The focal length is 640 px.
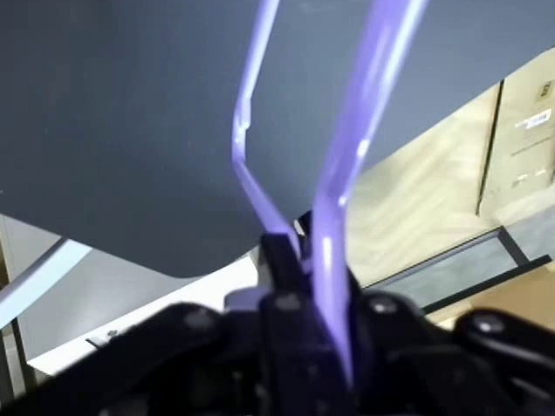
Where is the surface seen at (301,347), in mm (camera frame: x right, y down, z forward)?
(4, 23, 108)

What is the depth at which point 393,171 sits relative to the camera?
2.37 m

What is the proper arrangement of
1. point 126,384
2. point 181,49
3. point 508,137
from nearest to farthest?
point 126,384
point 181,49
point 508,137

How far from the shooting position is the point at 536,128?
249.4 centimetres

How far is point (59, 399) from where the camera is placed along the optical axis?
9.3 cm

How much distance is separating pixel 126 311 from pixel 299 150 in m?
0.67

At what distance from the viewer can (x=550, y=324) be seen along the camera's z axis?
1.49 m

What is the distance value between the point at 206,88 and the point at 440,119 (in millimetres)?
278

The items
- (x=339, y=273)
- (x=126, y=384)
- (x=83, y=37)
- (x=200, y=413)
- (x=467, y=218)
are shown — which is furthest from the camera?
(x=467, y=218)

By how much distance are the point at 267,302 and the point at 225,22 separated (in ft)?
1.16

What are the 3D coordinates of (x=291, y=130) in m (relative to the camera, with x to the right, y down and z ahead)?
(0.012, -0.069, 0.580)

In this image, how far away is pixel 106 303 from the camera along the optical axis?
3.837 ft

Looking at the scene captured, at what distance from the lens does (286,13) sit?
47.0 cm

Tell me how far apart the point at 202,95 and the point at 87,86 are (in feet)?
0.31

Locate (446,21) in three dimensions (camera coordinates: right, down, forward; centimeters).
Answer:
(13.7, -15.5, 55.8)

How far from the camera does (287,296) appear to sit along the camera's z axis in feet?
0.43

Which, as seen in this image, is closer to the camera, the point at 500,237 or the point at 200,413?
the point at 200,413

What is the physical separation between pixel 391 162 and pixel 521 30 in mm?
1712

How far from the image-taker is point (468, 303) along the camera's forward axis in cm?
155.2

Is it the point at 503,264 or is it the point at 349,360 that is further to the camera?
the point at 503,264

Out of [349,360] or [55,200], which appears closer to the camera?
[349,360]

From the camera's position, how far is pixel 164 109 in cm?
48.6

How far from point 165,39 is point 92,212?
185mm
